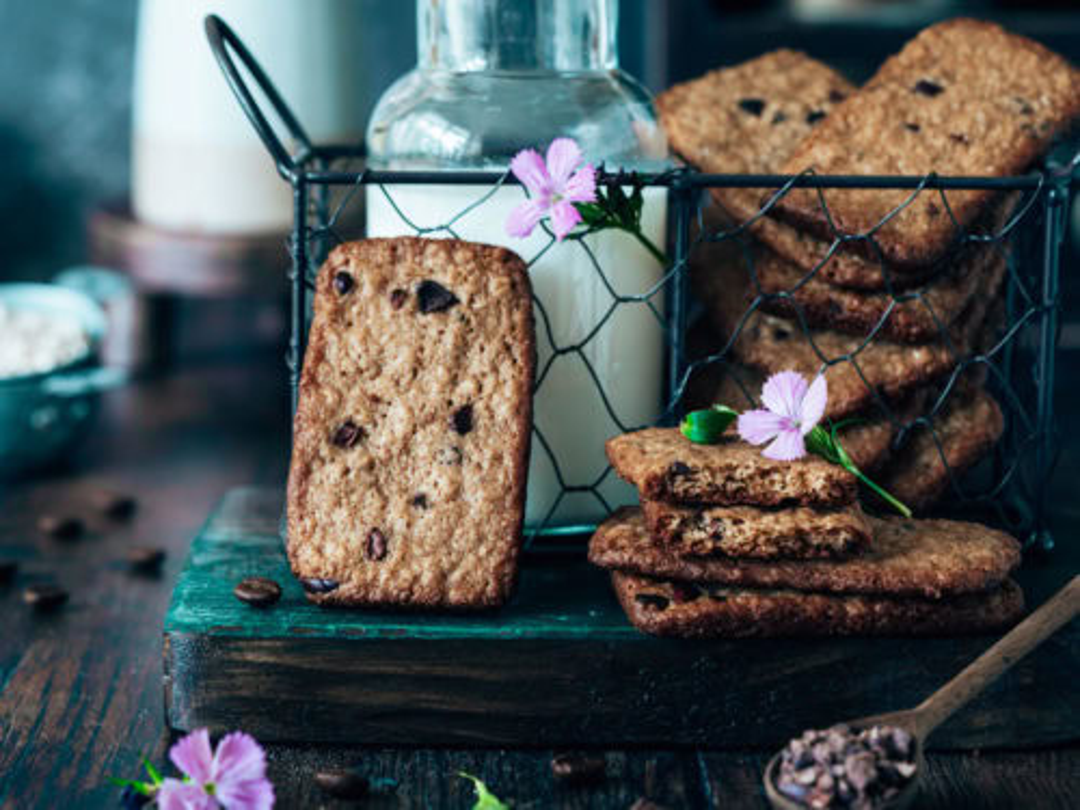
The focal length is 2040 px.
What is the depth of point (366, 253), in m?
0.451
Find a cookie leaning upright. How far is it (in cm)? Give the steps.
Location: (413, 424)
Opposite edges: (392, 605), (430, 243)
Apparent size = √((430 − 392)² + (605 − 243)²) = 364 px
Actual size ≈ 7.9 cm
Distance = focal length × actual size / apparent size = 2040 × 7.9 / 364 = 44.3 cm
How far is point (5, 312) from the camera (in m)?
0.638
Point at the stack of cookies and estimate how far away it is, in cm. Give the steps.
Location: (789, 549)
Opposite edges: (603, 523), (1022, 597)
Apparent size = √((1022 − 603)² + (597 − 523)²) = 425 px
Actual size ≈ 8.8 cm
Distance = focal length × actual size / apparent size = 2040 × 8.8 / 425 = 42.2 cm
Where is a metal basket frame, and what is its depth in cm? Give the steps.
Location: (692, 232)
Opposite edges: (277, 167), (1055, 355)
Apparent size = √((1055 − 277)² + (355 − 167)²) = 800 px
Actual size ≈ 19.0 cm
Distance = focal length × actual size / apparent size = 2040 × 19.0 / 800 = 48.5 cm
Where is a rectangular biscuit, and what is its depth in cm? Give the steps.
Location: (858, 573)
Opposite edges: (590, 556), (1018, 564)
Apparent size = √((1018 − 590)² + (564 − 556)²) = 428 px
Actual size ≈ 8.9 cm
Distance = focal length × actual size / apparent size = 2040 × 8.9 / 428 = 42.4 cm
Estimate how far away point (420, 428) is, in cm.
44.2
